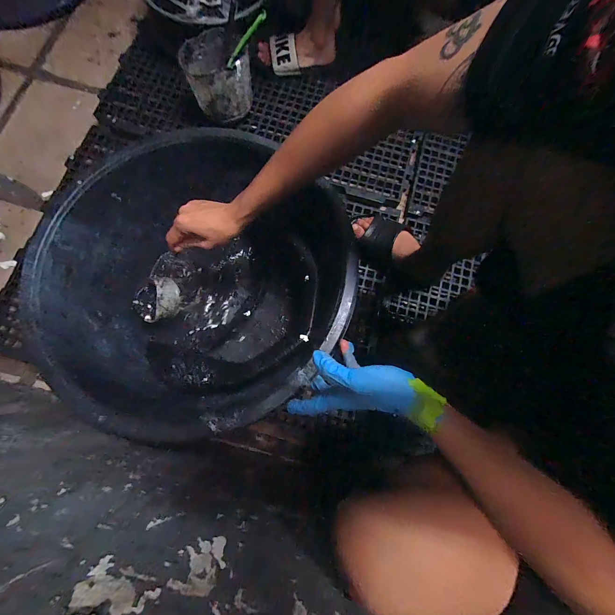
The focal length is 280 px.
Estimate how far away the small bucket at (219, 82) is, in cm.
69.8
